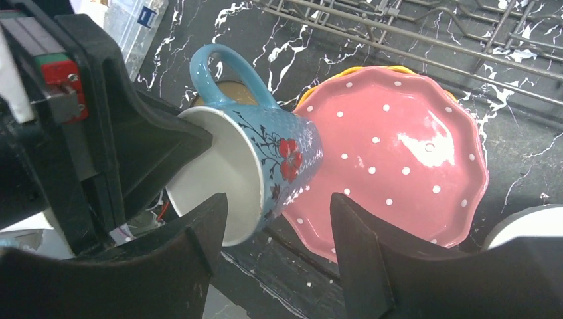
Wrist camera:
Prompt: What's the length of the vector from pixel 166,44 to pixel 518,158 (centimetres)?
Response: 49.0 cm.

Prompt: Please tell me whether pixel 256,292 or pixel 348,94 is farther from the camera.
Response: Pixel 256,292.

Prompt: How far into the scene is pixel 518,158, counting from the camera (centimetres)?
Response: 27.9 cm.

